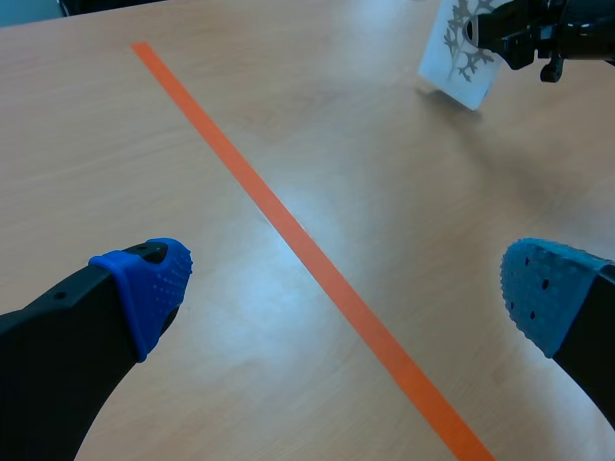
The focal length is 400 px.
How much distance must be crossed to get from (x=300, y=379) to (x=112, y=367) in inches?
7.25

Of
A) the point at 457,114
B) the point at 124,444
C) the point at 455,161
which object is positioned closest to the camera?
the point at 124,444

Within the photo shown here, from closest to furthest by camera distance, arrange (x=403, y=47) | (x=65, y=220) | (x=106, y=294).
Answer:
(x=106, y=294) → (x=65, y=220) → (x=403, y=47)

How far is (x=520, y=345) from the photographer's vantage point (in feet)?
0.908

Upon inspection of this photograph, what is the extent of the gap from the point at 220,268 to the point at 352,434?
144 millimetres

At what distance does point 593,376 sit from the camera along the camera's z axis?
0.273 feet

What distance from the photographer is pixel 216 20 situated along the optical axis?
47.9 centimetres

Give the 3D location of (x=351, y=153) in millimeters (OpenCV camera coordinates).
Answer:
(41, -73, 372)

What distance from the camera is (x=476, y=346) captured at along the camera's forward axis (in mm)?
274

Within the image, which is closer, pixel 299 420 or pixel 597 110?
pixel 299 420

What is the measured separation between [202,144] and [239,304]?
163mm

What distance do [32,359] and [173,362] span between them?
201 millimetres

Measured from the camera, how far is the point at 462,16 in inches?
15.22

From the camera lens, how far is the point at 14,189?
314mm

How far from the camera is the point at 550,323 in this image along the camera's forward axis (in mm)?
92

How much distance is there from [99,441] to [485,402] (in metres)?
0.237

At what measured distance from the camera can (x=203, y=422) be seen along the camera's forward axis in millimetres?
232

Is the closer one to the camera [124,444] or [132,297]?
[132,297]

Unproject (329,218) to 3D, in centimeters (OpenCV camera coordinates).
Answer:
(1.8, -1.0, 32.7)

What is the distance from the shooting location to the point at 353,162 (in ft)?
1.198

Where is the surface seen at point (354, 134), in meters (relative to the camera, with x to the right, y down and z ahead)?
(0.046, -0.094, 0.387)

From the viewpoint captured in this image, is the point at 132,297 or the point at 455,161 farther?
the point at 455,161

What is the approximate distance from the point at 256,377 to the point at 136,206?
0.548 feet
